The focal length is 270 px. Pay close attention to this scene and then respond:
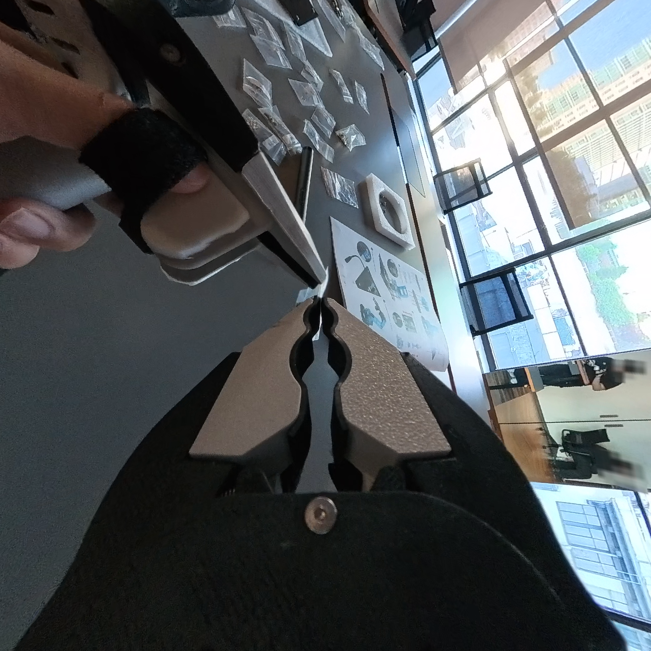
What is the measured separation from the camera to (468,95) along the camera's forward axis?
151.18 inches

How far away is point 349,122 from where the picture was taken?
0.522m

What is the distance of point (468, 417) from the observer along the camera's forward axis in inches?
2.86

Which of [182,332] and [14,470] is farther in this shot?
[182,332]

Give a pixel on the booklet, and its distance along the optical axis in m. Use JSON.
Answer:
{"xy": [391, 292], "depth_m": 0.445}

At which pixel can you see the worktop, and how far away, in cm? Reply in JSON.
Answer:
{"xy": [105, 352], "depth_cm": 17.0}

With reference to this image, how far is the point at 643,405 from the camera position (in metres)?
1.968

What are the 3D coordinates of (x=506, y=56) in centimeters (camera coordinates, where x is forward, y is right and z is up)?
(350.5, 232.6, 345.3)

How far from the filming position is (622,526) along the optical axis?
7.944 feet

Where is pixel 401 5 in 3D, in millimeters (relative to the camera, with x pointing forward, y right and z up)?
(3125, 867, 3665)

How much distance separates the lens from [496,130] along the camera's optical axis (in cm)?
352.9

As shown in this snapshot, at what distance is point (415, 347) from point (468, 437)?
37.9cm

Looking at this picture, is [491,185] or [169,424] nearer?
[169,424]

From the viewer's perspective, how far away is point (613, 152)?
2723 mm

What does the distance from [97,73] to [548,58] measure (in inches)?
201.15

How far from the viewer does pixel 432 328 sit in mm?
506

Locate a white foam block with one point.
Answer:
[386,211]

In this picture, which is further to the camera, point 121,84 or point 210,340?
point 210,340

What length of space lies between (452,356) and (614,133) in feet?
12.934

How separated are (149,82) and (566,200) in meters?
4.097
